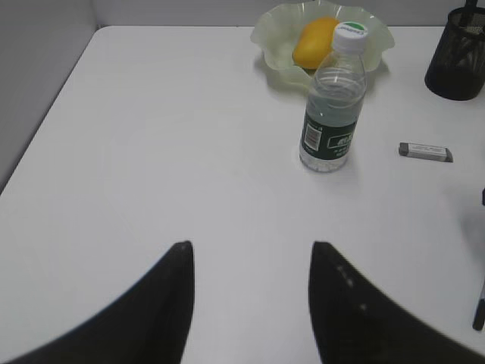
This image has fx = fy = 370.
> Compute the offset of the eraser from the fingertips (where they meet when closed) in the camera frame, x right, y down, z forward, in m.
(0.202, -0.059, 0.343)
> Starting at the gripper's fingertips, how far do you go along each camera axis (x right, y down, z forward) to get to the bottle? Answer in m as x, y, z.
(0.092, -0.113, 0.251)
